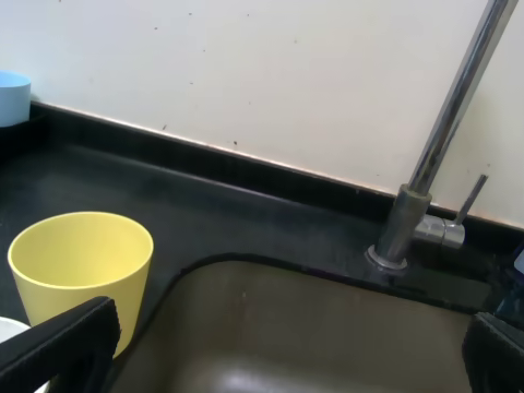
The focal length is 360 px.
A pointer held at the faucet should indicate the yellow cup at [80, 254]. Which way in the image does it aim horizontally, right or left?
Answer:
left
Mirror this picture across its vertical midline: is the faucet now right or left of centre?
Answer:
left
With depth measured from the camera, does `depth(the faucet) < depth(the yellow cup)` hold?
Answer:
no
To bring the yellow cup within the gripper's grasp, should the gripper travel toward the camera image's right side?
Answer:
no
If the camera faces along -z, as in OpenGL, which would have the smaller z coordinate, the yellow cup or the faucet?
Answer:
the faucet
